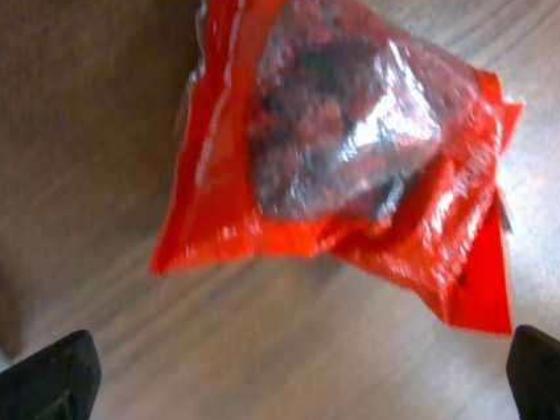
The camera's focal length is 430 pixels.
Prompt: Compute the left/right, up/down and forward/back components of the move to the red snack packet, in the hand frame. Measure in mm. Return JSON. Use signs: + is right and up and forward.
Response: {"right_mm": -1, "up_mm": 41, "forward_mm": 37}

